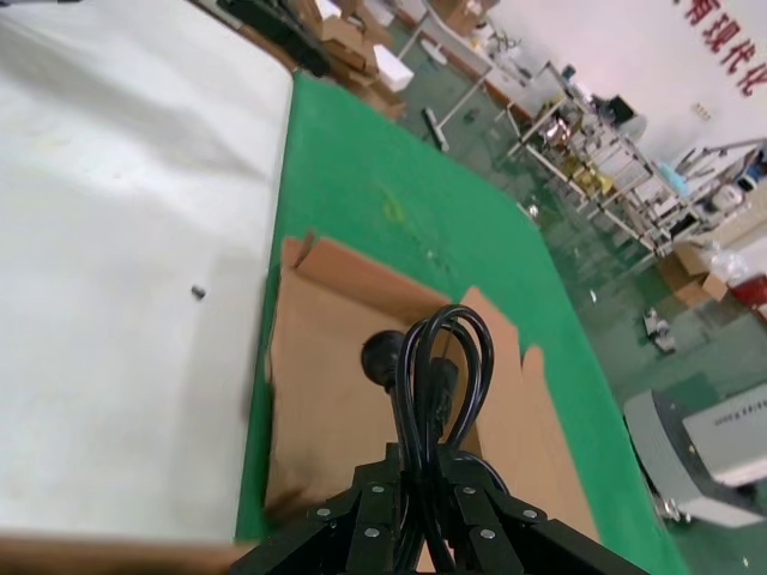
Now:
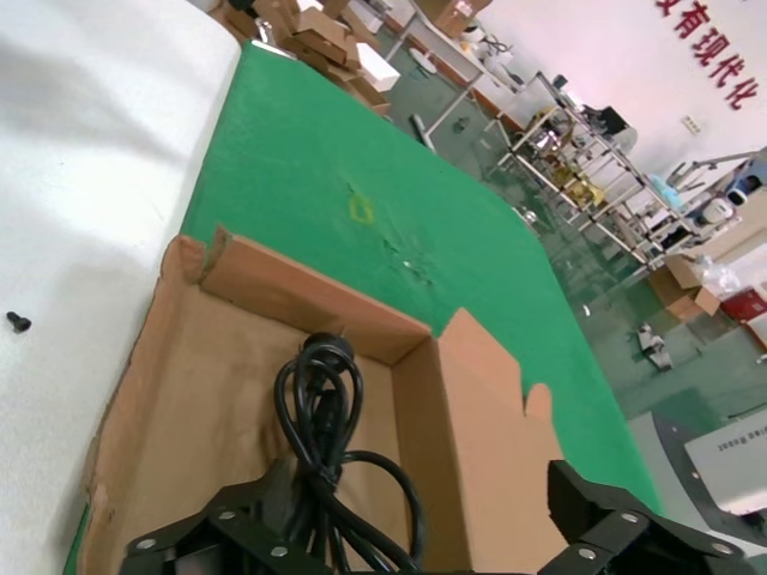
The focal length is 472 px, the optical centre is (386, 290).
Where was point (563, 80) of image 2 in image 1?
[572, 71]
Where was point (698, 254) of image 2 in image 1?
[706, 240]
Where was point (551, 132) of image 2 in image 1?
[561, 121]
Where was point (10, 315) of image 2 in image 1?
[193, 289]
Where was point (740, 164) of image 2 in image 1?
[750, 151]
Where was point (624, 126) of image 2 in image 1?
[633, 114]
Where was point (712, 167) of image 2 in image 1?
[722, 153]
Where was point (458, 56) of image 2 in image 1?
[468, 53]
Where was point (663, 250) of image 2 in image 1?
[671, 237]
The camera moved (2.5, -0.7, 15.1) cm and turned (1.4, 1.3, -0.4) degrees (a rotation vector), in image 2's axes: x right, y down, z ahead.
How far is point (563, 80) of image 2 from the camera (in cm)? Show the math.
Match in image 1: (572, 71)
Lens distortion: small
Corrected for the turn = (572, 71) rotated by (-1.4, -1.3, 0.4) degrees = (559, 88)
Parallax in y = 88 - 80 = 8 px, too small to triangulate
Estimated depth ≈ 409.0 cm
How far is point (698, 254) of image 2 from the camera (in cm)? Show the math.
Match in image 1: (706, 240)
Lens distortion: small
Corrected for the turn = (706, 240) rotated by (-1.4, -1.3, 0.4) degrees = (690, 254)
Parallax in x = 690 - 698 = -8 px, too small to triangulate
Estimated depth ≈ 514.3 cm
